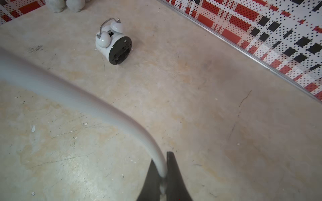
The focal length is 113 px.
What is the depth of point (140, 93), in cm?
30.4
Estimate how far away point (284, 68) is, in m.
0.360
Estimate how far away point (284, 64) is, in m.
0.355
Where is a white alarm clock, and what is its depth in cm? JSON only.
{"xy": [113, 43], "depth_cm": 26.6}
